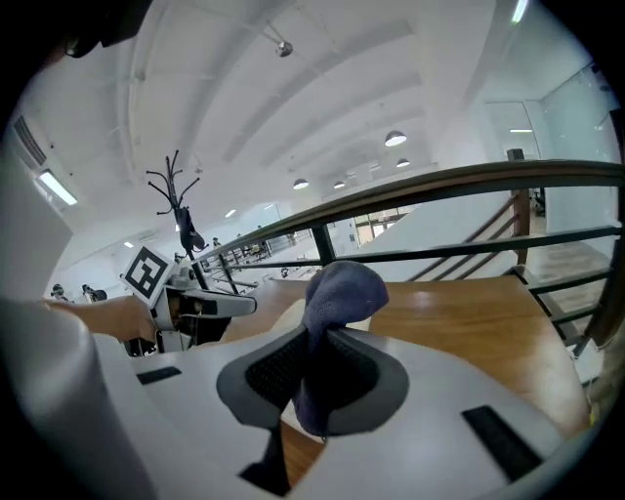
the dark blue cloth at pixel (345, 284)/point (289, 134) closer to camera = dark blue cloth at pixel (345, 284)
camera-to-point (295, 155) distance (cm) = 534
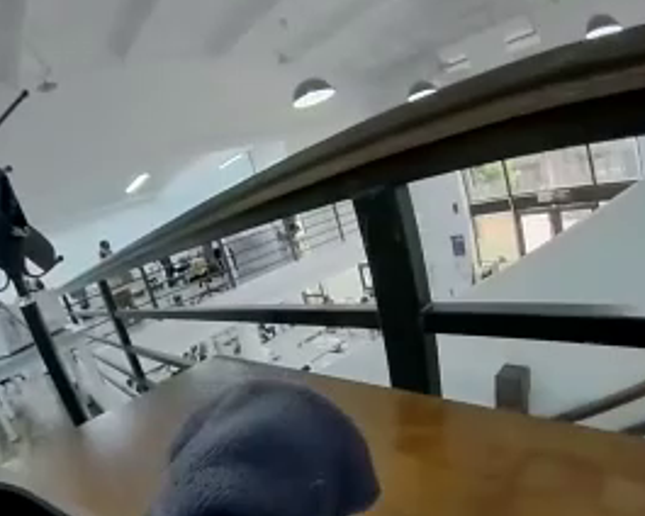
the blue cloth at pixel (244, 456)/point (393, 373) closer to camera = blue cloth at pixel (244, 456)
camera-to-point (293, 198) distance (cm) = 52
